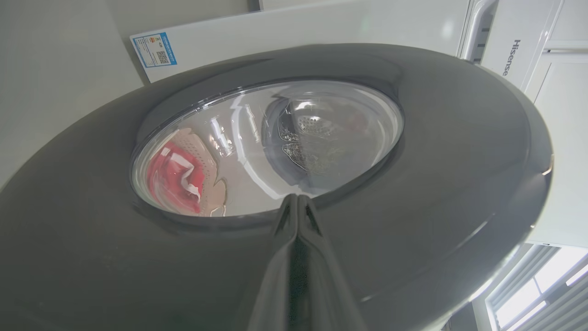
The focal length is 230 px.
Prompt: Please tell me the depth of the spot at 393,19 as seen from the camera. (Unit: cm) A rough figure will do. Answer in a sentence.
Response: From the lens, the spot at 393,19 is about 29 cm away.

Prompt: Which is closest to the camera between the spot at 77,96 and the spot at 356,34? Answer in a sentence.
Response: Of the spot at 356,34 and the spot at 77,96, the one nearer the lens is the spot at 356,34.

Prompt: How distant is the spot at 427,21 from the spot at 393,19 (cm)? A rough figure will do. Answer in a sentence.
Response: From the spot at 393,19 to the spot at 427,21 it is 4 cm.

